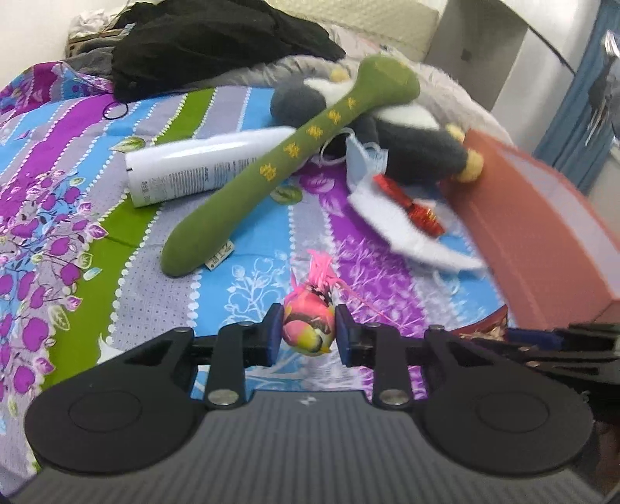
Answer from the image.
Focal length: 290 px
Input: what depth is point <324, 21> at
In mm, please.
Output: 1411
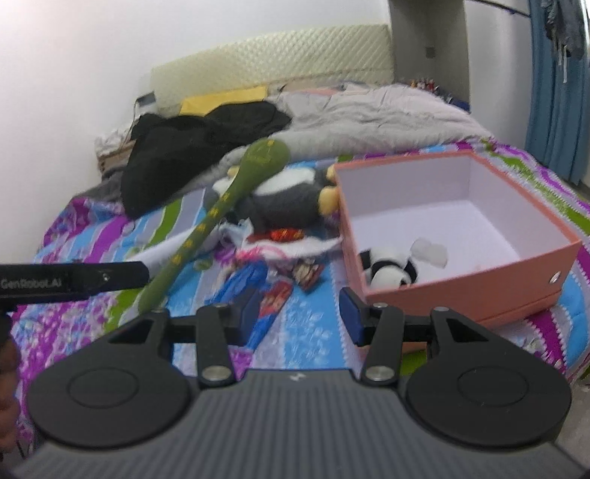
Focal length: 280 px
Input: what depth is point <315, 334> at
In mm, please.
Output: 352
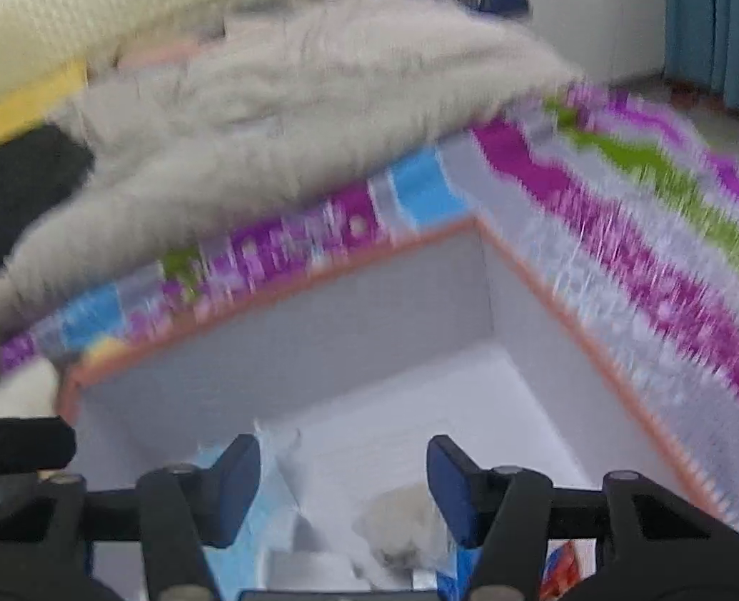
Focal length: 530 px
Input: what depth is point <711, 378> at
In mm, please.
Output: 321
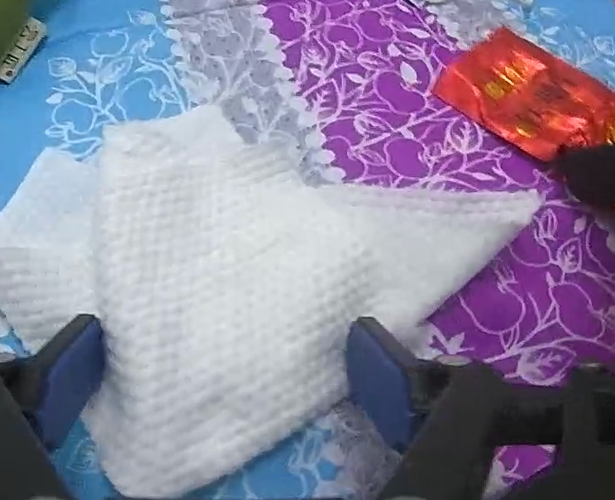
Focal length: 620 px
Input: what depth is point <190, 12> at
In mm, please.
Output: 245
